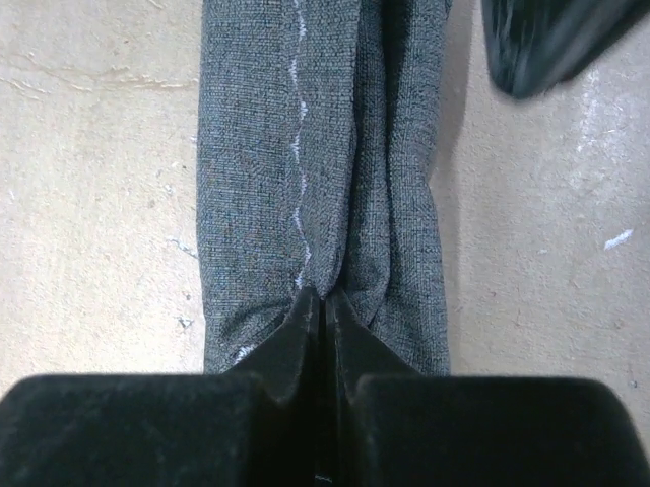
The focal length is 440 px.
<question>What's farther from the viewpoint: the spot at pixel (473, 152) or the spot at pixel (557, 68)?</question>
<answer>spot at pixel (473, 152)</answer>
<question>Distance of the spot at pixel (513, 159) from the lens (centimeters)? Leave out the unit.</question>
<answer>14.7</answer>
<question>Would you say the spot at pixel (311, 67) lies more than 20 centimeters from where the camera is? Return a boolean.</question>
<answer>False</answer>
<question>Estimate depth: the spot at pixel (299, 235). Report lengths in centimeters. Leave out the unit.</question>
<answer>14.7</answer>
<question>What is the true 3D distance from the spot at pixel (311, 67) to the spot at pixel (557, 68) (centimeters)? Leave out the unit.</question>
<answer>8.3</answer>
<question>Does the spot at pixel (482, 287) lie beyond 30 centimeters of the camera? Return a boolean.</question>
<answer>False</answer>
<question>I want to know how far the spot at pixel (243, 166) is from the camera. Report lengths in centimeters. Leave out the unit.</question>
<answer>14.9</answer>
